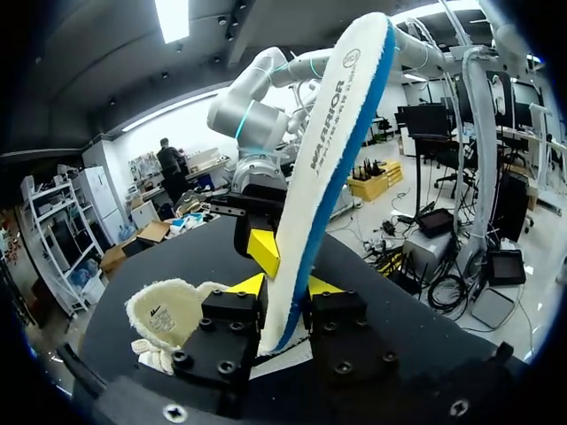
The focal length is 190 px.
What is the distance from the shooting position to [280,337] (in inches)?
3.82

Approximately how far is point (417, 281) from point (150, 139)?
528.3cm

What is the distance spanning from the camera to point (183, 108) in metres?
3.607

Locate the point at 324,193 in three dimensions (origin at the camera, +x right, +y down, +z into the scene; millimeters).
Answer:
(17, -6, 78)

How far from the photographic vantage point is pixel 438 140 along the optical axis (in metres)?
0.925

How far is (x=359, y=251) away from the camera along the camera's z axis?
1.363 m

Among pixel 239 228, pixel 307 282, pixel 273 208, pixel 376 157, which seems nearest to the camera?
pixel 307 282

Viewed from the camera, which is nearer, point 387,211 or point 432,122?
point 432,122

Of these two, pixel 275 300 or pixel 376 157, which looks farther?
pixel 376 157

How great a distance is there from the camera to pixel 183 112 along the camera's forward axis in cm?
364.7

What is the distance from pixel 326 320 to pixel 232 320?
4.2 centimetres

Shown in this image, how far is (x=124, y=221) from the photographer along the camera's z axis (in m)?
3.046

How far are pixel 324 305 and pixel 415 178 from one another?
296.6 cm

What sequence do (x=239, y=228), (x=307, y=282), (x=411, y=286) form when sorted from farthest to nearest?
(x=411, y=286) → (x=239, y=228) → (x=307, y=282)

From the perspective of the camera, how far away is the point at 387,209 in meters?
1.794

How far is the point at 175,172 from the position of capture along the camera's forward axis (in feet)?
9.043

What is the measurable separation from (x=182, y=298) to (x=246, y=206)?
122mm

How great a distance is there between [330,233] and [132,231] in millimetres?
3373

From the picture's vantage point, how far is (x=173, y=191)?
9.404ft

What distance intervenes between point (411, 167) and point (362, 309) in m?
3.479

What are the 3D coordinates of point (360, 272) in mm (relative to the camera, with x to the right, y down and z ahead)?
(113, 98, 255)

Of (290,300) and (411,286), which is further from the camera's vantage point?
(411,286)

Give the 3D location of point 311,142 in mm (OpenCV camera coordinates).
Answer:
(16, -40, 108)
